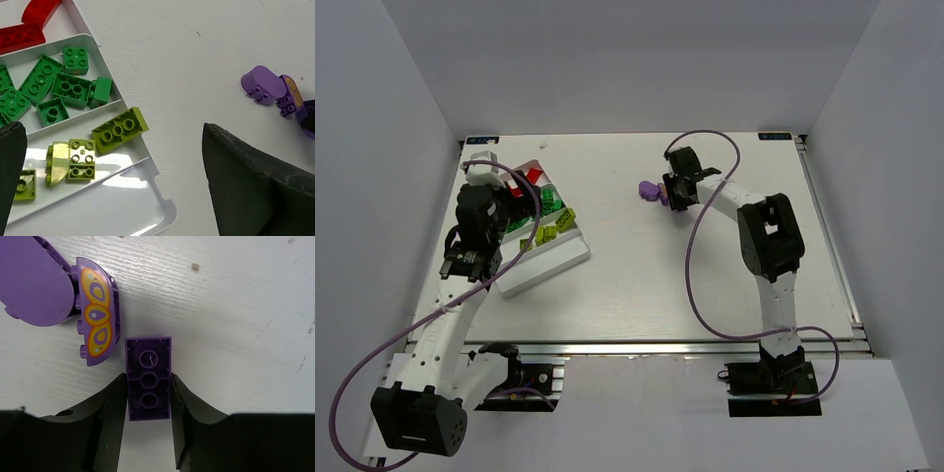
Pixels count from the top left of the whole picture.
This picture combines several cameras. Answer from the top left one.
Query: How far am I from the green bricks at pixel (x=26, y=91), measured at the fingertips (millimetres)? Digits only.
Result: 278
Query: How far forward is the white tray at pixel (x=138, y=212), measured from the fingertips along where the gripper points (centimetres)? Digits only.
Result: 5.2
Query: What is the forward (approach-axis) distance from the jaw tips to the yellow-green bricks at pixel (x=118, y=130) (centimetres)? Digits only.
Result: 13.2
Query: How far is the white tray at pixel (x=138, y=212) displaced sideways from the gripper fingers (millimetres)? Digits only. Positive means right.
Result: +23
